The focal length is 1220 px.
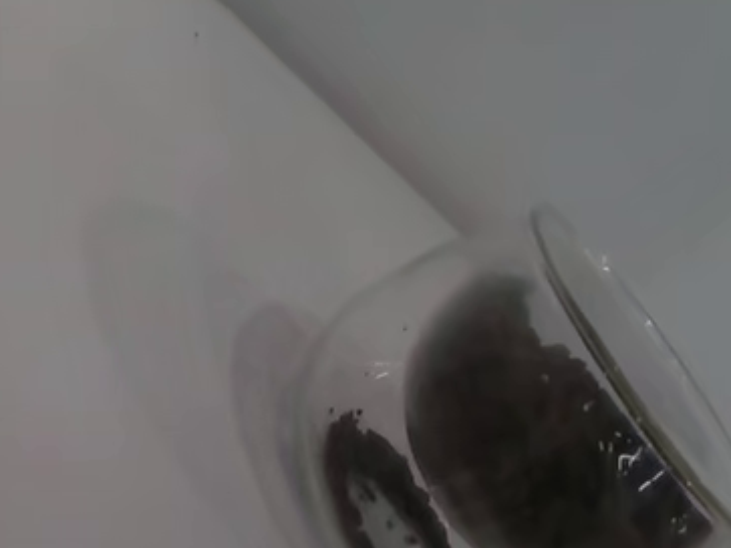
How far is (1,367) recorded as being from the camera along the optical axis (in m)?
0.228

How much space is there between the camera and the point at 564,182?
51.5cm

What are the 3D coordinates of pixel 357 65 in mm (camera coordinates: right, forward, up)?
(-3, 484, 83)

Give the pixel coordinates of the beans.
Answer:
[530, 440]

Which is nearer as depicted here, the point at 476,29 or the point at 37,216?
the point at 37,216

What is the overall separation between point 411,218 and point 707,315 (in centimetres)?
15.6

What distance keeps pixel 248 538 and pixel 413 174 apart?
10.72 inches

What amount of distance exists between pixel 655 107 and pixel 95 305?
11.65 inches

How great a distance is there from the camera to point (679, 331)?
1.854ft

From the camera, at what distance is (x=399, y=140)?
1.648 feet

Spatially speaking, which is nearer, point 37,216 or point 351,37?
point 37,216

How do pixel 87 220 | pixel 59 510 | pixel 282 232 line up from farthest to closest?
pixel 282 232
pixel 87 220
pixel 59 510

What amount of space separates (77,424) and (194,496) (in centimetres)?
3.2

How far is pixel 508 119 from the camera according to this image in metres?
0.498

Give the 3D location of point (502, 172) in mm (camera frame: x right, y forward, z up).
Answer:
(57, 512, 43)

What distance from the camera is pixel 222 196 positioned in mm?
356

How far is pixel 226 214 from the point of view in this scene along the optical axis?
0.351 metres

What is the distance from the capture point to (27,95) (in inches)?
11.60
